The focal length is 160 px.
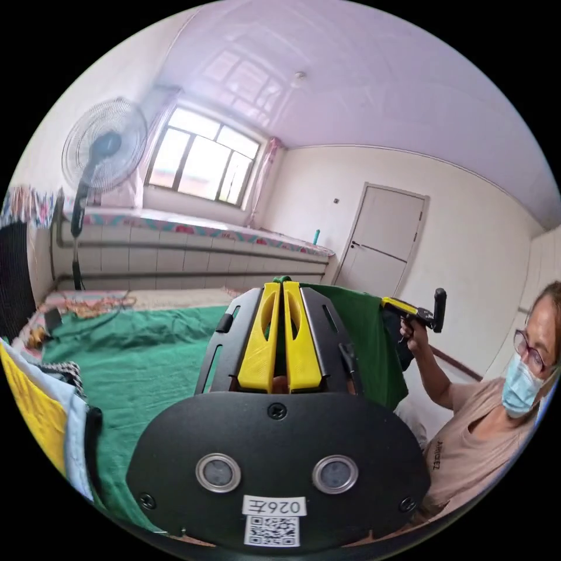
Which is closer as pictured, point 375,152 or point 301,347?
point 301,347

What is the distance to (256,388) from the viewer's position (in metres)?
0.061

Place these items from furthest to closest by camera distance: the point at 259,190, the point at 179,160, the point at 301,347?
1. the point at 259,190
2. the point at 179,160
3. the point at 301,347

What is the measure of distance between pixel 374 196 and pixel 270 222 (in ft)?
8.261

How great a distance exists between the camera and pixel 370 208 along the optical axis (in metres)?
2.631

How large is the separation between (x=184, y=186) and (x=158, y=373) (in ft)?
11.517

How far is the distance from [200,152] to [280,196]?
2.166 metres

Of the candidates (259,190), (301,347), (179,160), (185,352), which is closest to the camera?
(301,347)

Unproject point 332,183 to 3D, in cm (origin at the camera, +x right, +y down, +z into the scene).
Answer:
(104.5, -217.1, 301.7)

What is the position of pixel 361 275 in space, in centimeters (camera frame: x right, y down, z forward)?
(145.2, -19.8, 286.9)

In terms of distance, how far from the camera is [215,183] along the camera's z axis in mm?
2980

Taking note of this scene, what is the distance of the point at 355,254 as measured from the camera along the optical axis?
2.906 metres

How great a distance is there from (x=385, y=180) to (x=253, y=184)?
9.470 ft

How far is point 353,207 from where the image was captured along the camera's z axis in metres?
2.827

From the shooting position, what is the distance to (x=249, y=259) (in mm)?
1874

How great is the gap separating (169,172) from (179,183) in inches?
12.53

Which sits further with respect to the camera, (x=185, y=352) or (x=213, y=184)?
(x=213, y=184)

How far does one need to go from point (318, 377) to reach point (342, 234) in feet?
10.963

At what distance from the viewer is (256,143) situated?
9.942ft

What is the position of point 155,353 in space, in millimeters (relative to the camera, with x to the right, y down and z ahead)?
(-466, 243, 459)

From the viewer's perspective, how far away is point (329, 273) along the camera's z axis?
10.697ft

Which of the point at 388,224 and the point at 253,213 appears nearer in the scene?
the point at 388,224

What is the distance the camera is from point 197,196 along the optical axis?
2818 millimetres
